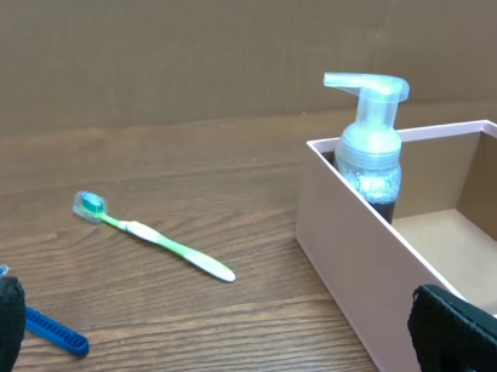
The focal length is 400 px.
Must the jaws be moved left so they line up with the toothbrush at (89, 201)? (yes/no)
Yes
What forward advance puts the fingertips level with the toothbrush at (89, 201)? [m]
Approx. 0.263 meters
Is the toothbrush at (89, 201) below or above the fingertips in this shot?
Above
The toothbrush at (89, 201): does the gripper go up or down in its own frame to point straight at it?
Down
